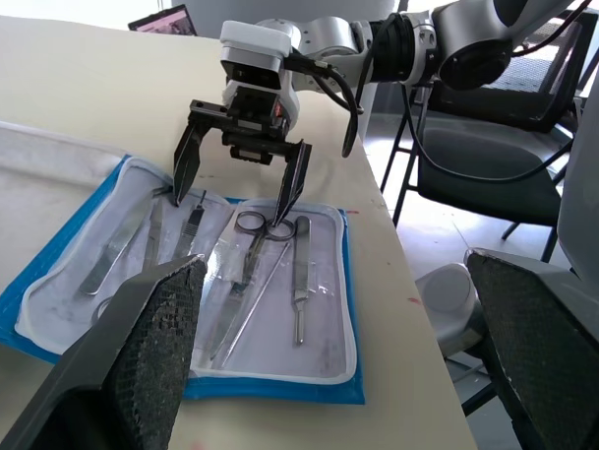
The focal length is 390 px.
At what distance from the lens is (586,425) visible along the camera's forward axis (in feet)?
0.20

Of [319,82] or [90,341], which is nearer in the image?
[90,341]

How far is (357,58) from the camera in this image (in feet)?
1.16

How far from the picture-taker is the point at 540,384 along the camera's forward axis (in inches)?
2.83

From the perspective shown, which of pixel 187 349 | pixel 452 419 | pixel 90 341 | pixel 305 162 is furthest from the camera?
pixel 305 162

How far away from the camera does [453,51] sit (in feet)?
1.12

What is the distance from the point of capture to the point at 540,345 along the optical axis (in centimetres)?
7.2

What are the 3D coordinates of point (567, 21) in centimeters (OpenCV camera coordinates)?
(23.3, -17.7, 33.1)

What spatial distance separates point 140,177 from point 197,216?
0.05 metres

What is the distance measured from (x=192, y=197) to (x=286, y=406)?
0.17 m

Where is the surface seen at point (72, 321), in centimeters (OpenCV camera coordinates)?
(-11.7, 5.0, 19.7)

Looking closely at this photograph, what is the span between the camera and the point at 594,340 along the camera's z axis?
0.06m

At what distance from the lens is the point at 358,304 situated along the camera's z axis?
24.1 cm

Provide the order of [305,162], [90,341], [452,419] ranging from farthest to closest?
[305,162] → [452,419] → [90,341]

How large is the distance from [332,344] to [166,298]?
0.15 meters

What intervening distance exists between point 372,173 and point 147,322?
12.67 inches

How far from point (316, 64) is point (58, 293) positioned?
0.21 meters

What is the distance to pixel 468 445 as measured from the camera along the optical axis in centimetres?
18.3

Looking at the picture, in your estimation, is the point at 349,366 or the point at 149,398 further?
the point at 349,366

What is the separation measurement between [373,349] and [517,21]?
29.2 centimetres

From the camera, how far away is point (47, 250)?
0.21 meters

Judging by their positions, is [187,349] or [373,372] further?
[373,372]

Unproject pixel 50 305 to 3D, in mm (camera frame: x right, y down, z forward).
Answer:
(-127, 41, 195)
